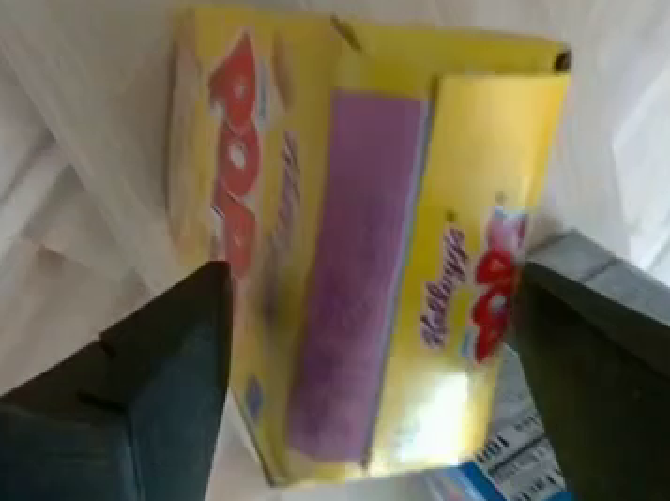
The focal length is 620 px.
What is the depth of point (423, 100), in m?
0.077
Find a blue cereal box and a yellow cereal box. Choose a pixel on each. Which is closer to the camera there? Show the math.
Blue cereal box: at (526, 460), depth ~ 17.3 cm
Yellow cereal box: at (361, 229), depth ~ 8.3 cm
Comparison: 8.3 < 17.3
Answer: yellow cereal box
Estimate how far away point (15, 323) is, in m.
0.234
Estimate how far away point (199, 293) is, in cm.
9.0
